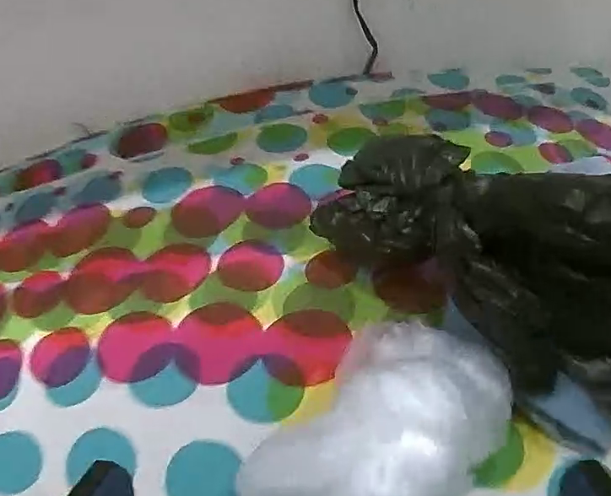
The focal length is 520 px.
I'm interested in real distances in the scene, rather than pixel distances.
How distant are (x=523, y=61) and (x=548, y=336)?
24.7 cm

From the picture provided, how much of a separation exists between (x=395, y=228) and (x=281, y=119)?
5.21 inches

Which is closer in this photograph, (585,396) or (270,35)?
(585,396)

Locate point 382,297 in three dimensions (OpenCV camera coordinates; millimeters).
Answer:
(27, 17, 178)

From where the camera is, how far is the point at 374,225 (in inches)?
6.19

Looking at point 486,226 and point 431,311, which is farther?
point 431,311

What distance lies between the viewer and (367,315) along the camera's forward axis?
0.568 feet

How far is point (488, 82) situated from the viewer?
28.4cm

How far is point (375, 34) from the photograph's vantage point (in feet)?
0.900

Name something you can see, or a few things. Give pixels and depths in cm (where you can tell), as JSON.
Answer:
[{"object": "black plastic bag", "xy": [519, 260], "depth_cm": 12.1}, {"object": "crumpled clear plastic bag", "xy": [380, 450]}]

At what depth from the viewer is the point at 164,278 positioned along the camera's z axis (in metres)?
0.192

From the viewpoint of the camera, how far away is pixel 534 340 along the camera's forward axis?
0.117m

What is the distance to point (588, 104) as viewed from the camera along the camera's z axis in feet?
0.881

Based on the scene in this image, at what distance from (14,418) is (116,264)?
73 millimetres

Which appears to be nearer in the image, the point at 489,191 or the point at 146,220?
the point at 489,191

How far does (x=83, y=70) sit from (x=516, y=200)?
0.228 meters

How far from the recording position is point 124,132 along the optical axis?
26.7 cm

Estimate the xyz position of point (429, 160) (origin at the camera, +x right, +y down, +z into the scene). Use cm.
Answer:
(3.6, -2.6, 15.0)
